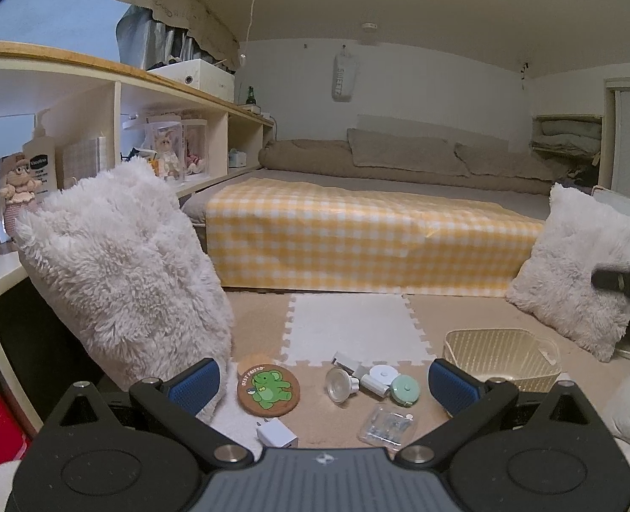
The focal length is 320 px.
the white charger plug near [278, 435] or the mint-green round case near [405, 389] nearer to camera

the white charger plug

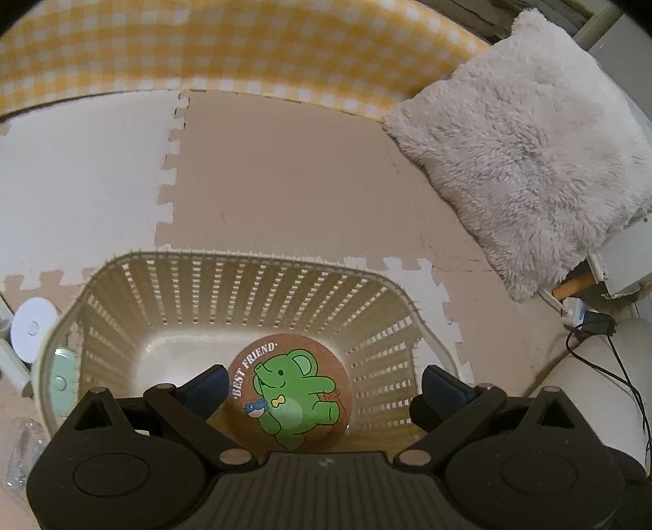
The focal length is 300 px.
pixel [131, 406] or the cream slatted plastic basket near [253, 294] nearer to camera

pixel [131, 406]

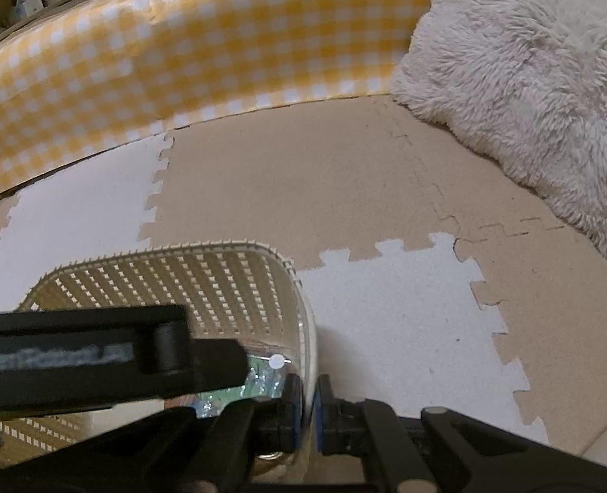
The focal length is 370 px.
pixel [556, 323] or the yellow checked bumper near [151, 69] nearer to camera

pixel [556, 323]

